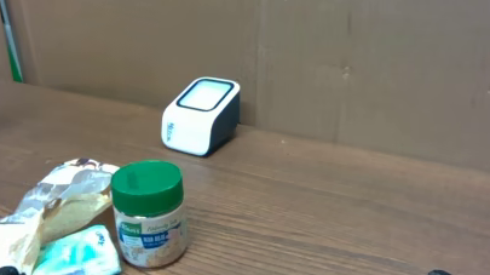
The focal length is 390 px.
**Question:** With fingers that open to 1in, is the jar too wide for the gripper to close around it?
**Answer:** Yes

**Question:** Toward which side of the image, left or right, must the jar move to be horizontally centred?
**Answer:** Right

